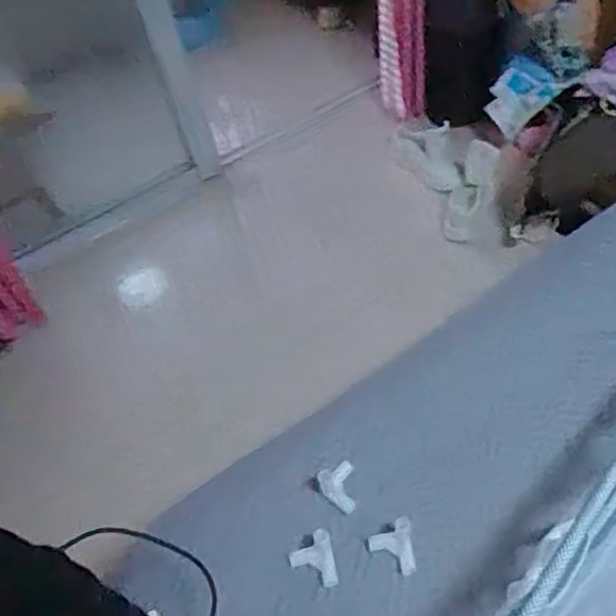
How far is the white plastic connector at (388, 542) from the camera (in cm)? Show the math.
Edge pixels: (402, 516), (402, 575)
Physical span ~ 7.3 cm
Span in the image = 575 - 516 = 59 px
Focal length ~ 680 px
Depth = focal length * physical span / span in the image = 680 * 7.3 / 59 = 84.1 cm
